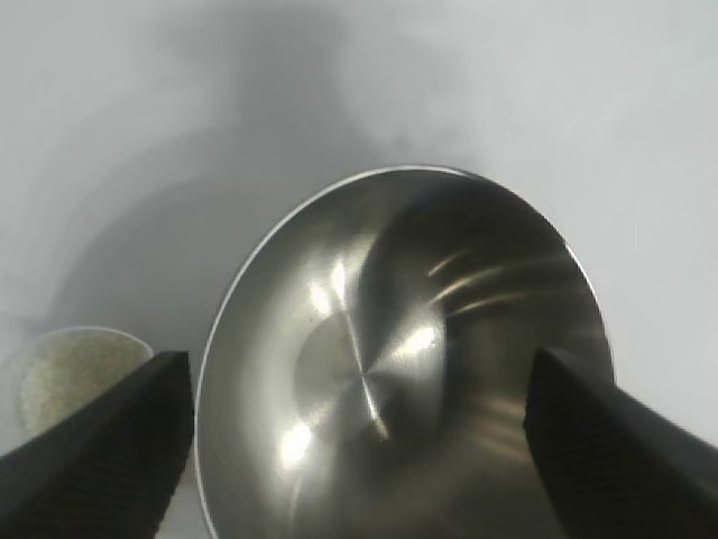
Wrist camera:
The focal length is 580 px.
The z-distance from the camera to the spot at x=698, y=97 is 48 centimetres.
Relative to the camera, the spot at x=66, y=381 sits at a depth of 29 centimetres.
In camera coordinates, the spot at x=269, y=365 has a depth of 31 centimetres.
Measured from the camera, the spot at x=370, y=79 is 37 centimetres away.
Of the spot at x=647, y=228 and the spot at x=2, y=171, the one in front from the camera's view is the spot at x=2, y=171.
